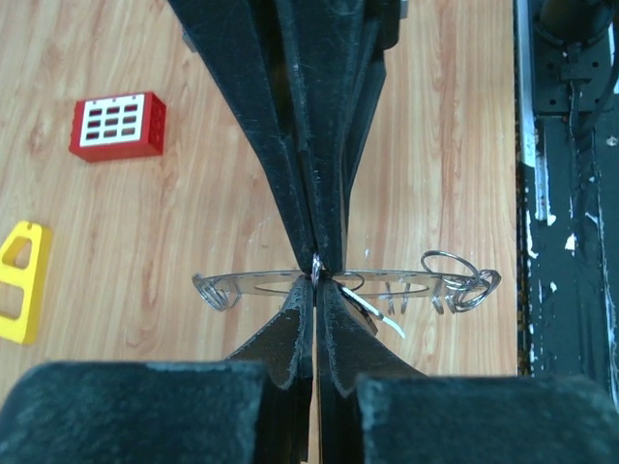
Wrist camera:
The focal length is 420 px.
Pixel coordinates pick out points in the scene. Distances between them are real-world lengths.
Q1. distance from the point at (334, 242) to the point at (2, 329)?
A1. 47.5 centimetres

Q2. what's the real distance the point at (87, 167) to the point at (394, 248)
A2. 36.7 centimetres

Q3. distance camera the point at (394, 248)
A3. 40.3 centimetres

Q4. How far back from the lens is the point at (2, 329)?
A4. 44.7 centimetres

